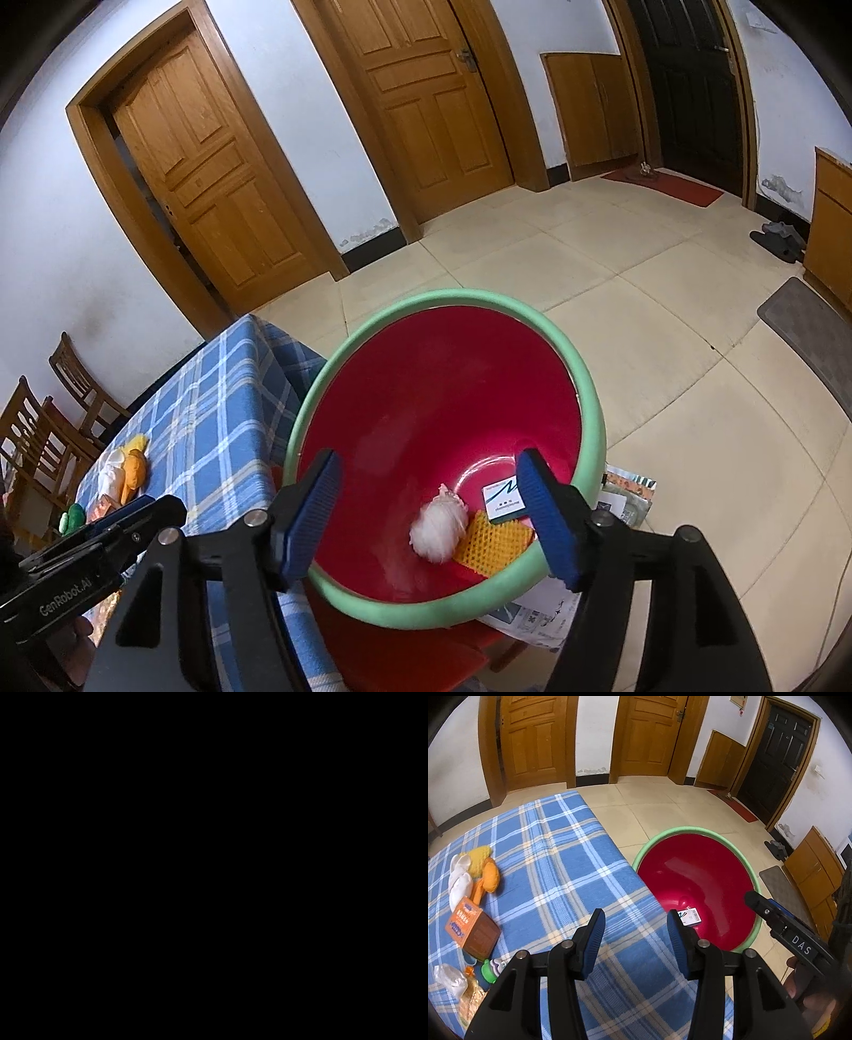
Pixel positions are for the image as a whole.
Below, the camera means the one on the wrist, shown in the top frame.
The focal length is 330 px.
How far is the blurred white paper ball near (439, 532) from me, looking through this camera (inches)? Maybe 13.2in.
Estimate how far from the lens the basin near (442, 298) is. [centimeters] About 26.1cm from the camera.
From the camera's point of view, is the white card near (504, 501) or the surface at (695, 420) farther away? The surface at (695, 420), it's more distant.
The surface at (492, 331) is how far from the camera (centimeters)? Roughly 26.2cm.
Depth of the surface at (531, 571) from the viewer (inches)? It's roughly 4.9in from the lens.
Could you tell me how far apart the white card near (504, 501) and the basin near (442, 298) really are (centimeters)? approx 24.7cm
